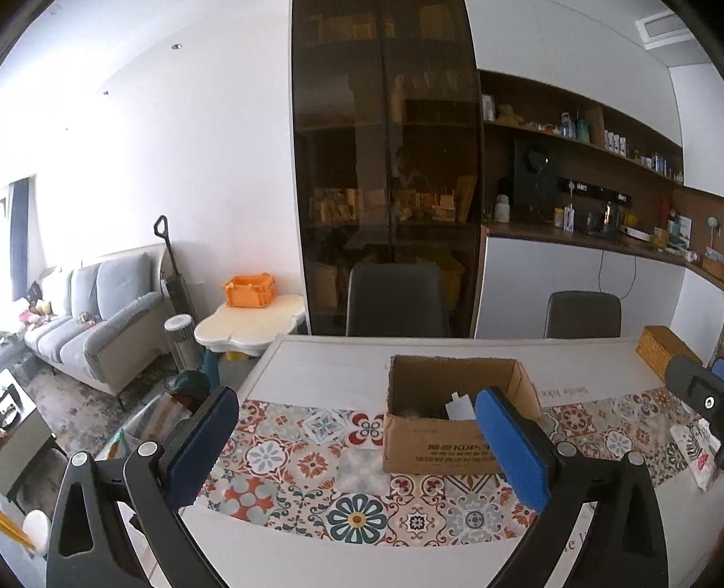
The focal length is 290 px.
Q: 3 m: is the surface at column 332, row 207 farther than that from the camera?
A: no
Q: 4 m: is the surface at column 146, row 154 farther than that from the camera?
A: no
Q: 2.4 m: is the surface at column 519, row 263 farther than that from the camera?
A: no
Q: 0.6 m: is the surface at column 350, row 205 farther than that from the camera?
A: yes
